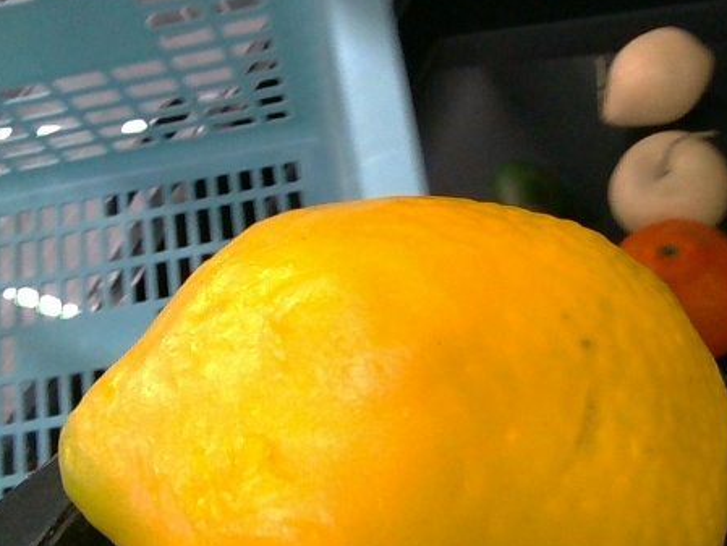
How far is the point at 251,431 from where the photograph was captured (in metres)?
0.061

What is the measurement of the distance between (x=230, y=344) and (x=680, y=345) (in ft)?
0.160

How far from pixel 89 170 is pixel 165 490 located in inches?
13.87

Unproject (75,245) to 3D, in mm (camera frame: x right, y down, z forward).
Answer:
(-166, -16, 375)

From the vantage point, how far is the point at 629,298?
0.069 meters

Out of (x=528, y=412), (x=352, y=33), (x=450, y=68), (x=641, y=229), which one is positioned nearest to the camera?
(x=528, y=412)

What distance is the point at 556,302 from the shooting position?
6.5cm

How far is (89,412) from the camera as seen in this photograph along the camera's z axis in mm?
73

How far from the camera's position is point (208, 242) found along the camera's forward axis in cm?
37.6

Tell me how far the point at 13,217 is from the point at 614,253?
1.272ft

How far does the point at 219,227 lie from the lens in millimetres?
372

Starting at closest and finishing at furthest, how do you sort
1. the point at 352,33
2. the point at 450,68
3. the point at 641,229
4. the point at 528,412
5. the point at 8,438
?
the point at 528,412
the point at 352,33
the point at 8,438
the point at 641,229
the point at 450,68

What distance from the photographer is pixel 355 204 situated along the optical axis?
7.5 centimetres

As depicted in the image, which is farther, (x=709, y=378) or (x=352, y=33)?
(x=352, y=33)

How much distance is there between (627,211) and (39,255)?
16.55 inches

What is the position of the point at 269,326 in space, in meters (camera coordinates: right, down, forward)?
(-0.009, 0.005, 0.064)

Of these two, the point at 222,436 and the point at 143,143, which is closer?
the point at 222,436

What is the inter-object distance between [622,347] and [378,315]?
26mm

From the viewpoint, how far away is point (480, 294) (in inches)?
2.47

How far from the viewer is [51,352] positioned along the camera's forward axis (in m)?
0.366

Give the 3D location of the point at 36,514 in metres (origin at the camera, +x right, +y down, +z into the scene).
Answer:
(-0.034, 0.025, 0.069)

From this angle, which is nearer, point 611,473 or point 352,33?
point 611,473
